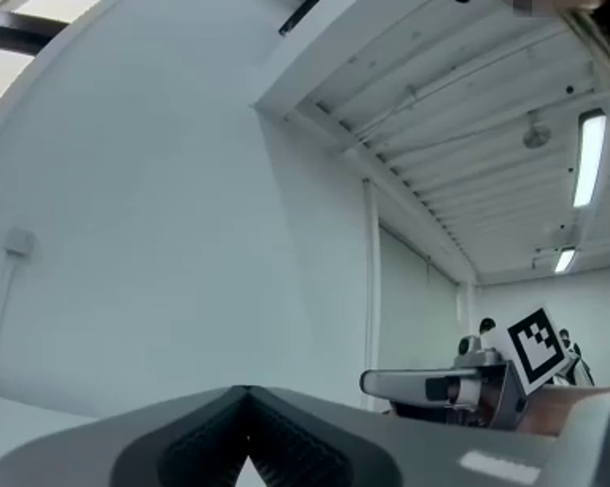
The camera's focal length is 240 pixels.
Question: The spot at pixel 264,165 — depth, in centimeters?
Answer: The camera is 132.3 cm from the spot at pixel 264,165.

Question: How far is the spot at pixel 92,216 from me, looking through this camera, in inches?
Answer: That's 25.7 in.

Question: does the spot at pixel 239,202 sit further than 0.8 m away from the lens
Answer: Yes

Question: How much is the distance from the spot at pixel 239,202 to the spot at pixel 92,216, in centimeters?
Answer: Looks like 65.7 cm.

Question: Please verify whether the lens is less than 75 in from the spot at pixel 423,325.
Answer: No

